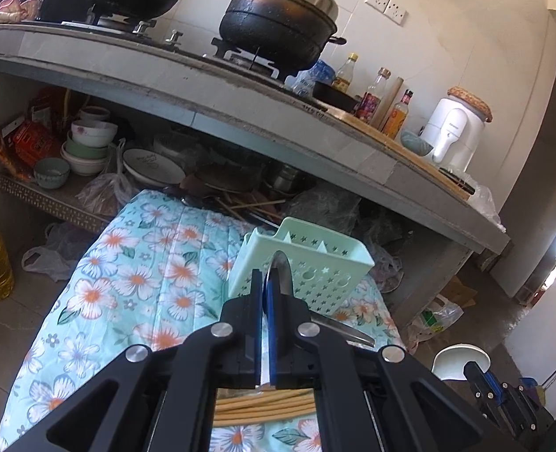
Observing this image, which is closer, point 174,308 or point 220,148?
point 174,308

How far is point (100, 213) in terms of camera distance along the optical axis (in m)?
0.570

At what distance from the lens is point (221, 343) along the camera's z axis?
0.242 feet

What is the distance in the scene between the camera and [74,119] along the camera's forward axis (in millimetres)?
728

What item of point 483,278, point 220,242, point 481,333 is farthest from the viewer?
point 483,278

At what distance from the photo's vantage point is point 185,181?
708mm

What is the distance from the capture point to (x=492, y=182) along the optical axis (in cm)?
125.7

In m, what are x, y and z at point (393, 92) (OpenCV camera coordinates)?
(0.469, -0.525, 0.916)

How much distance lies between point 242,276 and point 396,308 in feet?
2.264

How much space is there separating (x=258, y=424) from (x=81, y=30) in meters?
0.667

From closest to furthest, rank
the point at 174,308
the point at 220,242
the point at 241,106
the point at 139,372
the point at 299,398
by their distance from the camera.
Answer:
the point at 139,372 → the point at 299,398 → the point at 174,308 → the point at 241,106 → the point at 220,242

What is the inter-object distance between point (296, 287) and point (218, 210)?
0.300 meters

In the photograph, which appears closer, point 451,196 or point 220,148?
point 451,196

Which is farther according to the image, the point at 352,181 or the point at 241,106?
the point at 352,181

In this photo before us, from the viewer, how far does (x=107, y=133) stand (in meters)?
0.631

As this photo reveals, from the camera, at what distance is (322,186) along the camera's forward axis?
2.590ft

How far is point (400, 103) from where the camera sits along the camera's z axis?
36.20 inches

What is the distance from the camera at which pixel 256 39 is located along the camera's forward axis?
49.2cm

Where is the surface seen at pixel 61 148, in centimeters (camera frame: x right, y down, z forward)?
(-64.3, -22.2, 59.2)

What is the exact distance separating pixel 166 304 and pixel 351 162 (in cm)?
38.7

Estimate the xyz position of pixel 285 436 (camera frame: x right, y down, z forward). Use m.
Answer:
(0.012, 0.243, 0.244)

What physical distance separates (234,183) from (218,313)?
1.487 feet

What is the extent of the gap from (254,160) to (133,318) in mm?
717
